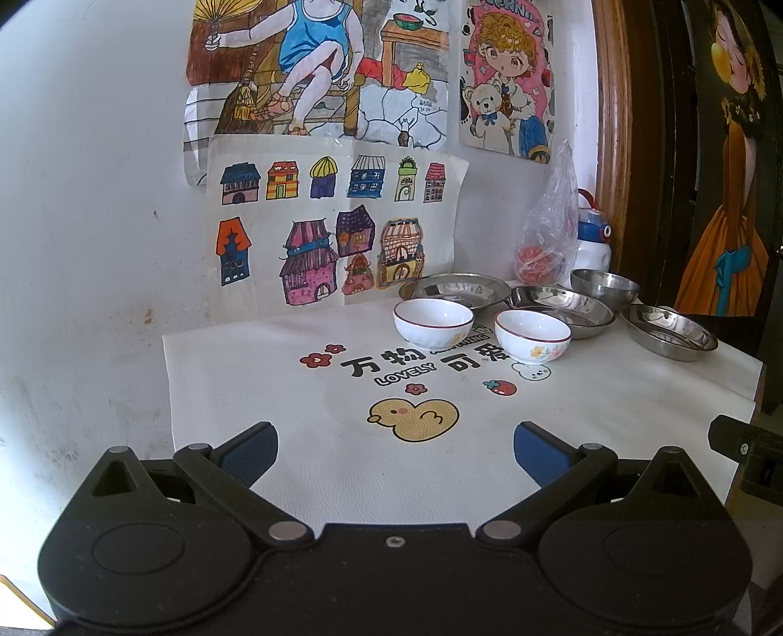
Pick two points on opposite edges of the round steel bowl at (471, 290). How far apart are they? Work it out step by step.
Physical span ~ 14.9 cm
Opposite edges: (409, 282), (508, 296)
Span in pixels = sqrt((508 - 409)**2 + (296 - 282)**2) = 100 px
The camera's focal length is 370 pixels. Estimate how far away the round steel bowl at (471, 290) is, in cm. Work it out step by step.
Distance = focal length * physical span / span in pixels = 370 * 14.9 / 100 = 55.1 cm
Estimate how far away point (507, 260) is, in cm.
65.8
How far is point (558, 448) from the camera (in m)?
0.102
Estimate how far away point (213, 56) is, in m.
0.284
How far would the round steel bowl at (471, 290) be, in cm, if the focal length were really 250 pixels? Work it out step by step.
Distance = focal length * physical span / span in pixels = 250 * 14.9 / 100 = 37.2 cm
